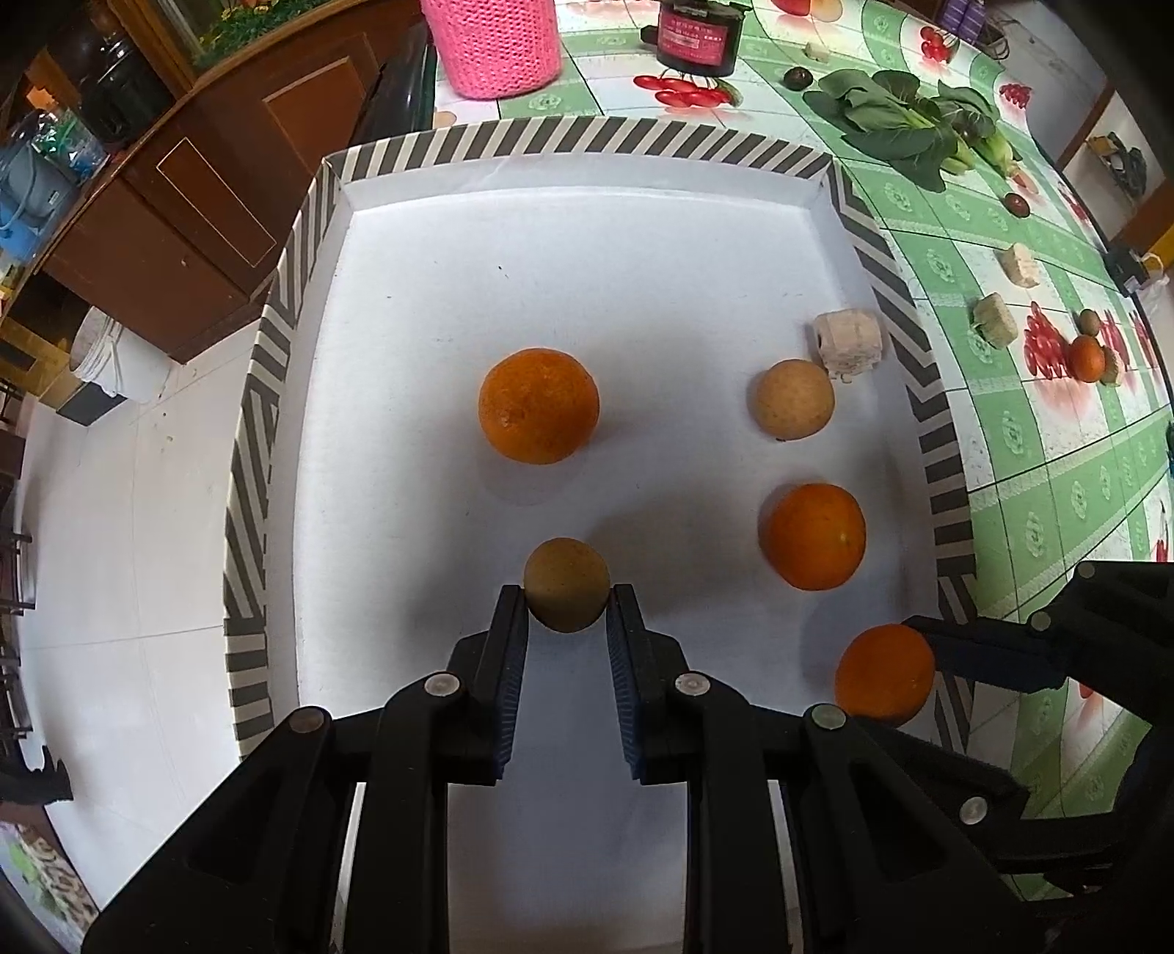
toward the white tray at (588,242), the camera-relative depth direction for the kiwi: farther
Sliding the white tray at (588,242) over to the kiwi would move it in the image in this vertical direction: down.
